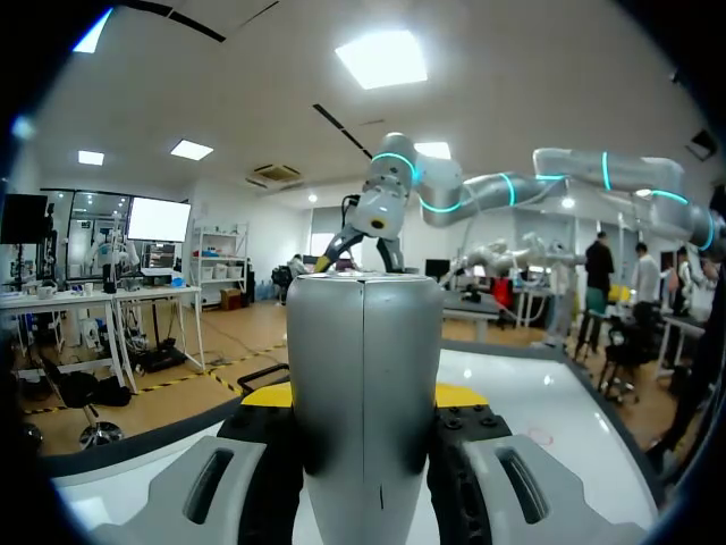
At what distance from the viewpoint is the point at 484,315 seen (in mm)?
1406

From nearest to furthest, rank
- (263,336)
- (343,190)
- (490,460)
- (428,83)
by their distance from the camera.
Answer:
1. (490,460)
2. (428,83)
3. (263,336)
4. (343,190)

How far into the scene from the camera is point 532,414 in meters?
0.29

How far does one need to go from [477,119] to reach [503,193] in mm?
2340

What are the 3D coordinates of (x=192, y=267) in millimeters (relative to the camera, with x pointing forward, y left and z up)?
(3719, 3388, 260)

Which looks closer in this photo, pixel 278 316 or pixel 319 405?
pixel 319 405

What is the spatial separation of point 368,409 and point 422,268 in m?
5.08

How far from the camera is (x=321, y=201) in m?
5.34

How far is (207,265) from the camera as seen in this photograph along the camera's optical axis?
3.96 meters

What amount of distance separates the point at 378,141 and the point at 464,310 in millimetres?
2462

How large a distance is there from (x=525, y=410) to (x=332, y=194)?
5.14m

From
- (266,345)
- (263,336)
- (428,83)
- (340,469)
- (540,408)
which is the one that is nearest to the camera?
(340,469)

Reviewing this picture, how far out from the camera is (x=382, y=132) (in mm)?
2539

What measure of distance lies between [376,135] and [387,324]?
3156 mm

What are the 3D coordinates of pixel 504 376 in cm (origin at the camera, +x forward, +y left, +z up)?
(45.9, -31.2, -22.0)

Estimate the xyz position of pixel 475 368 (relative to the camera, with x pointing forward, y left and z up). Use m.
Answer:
(0.516, -0.260, -0.213)

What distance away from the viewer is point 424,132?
8.006 feet

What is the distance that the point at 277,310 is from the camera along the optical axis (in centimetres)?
439.5

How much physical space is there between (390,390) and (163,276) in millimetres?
2152

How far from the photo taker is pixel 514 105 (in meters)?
1.53

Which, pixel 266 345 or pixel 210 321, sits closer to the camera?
pixel 266 345

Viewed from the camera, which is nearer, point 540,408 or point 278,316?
point 540,408

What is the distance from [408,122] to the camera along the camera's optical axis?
2260 mm
